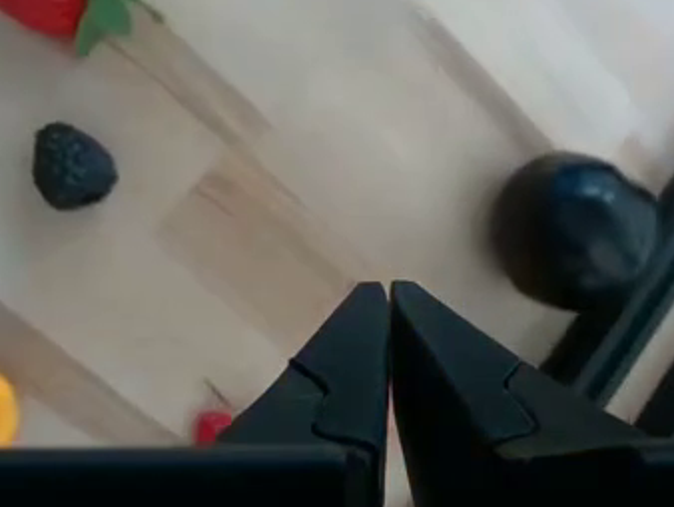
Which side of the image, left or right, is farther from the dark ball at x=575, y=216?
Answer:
left
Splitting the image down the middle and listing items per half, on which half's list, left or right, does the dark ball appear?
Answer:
right
